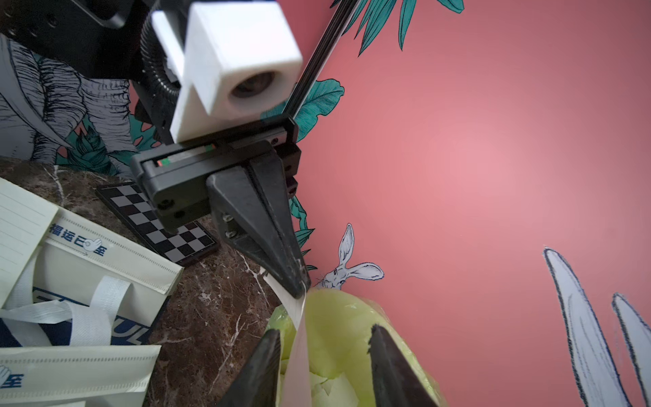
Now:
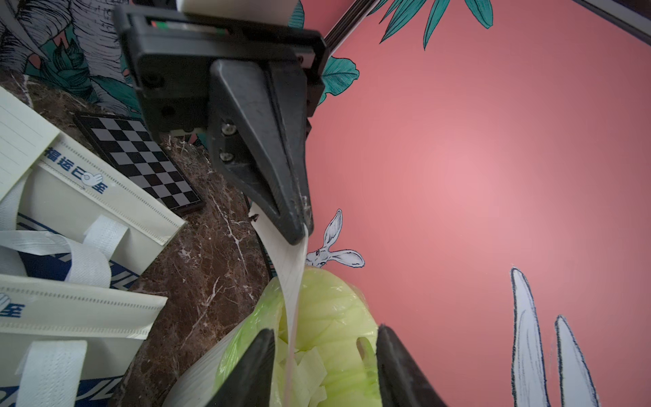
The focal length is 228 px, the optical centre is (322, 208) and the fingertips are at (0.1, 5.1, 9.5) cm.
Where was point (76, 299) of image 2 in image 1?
[71, 361]
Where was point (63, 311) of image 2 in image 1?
[61, 375]
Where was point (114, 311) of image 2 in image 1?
[110, 367]
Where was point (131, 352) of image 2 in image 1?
[135, 406]
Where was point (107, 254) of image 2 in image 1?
[112, 312]
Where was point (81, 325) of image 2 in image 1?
[80, 386]
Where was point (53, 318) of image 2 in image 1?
[52, 383]
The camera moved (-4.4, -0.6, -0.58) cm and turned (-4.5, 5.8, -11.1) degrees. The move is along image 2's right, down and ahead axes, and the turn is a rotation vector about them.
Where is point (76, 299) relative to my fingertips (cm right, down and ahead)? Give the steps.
In image 1: (71, 361)
Lens distortion: small
Without the rotation = (71, 361) rotated by (4.5, -5.8, 11.1) degrees = (0, 298)
Parallax in x = 0 - 76 = -76 px
Pixels from centre = 0 - 322 = -322 px
Depth = (focal length * move right - pixels from centre * move ahead) / parallax = (228 * (-4.4) - (-322) * (-0.58)) / (-76) = (-1003.2 - 186.76) / (-76) = -1189.96 / (-76) = 15.7 cm
Right of the camera: about -17.0 cm
Down from the camera: about 5.8 cm
Offset = (right, down, depth) - fingertips = (-17.0, 5.8, 15.7) - (0.1, 5.1, 9.5) = (-17.1, 0.7, 6.2) cm
Between the fingers? no
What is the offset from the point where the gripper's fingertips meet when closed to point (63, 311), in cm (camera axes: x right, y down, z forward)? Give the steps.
In image 1: (61, 375)
Lens distortion: small
Without the rotation = (61, 375) rotated by (4.5, -5.8, 11.1) degrees = (-14, 311)
Parallax in x = -14 - 63 = -77 px
Pixels from centre = -14 - 322 = -336 px
Depth = (focal length * move right - pixels from centre * move ahead) / parallax = (228 * (-4.4) - (-336) * (-0.58)) / (-77) = (-1003.2 - 194.88) / (-77) = -1198.08 / (-77) = 15.6 cm
Right of the camera: about -17.8 cm
Down from the camera: about 6.6 cm
Offset = (right, down, depth) - fingertips = (-17.8, 6.6, 15.6) - (0.1, 5.1, 9.5) = (-17.9, 1.5, 6.1) cm
Between the fingers? no
